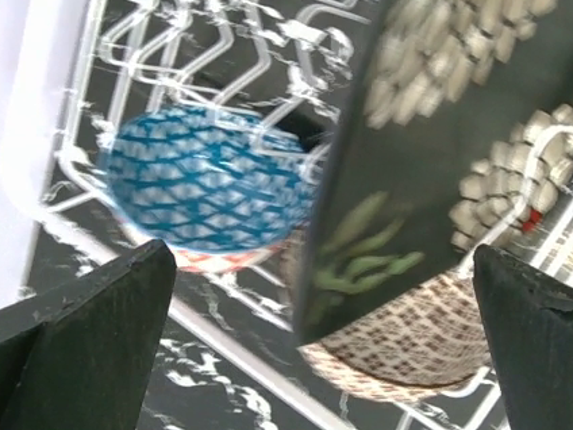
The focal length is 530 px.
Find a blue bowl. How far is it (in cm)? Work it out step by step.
Pixel: (191, 183)
Edges: (106, 179), (303, 179)
Span in pixels = 303 - 106 = 197 px
Real span ≈ 11.4 cm
Depth = focal length × real span / span in pixels = 530 × 11.4 / 197 = 30.7 cm
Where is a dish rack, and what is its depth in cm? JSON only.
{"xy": [122, 52], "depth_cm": 40.5}
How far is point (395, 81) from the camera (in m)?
0.16
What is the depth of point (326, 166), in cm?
15.7
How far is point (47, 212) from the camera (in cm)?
47.8
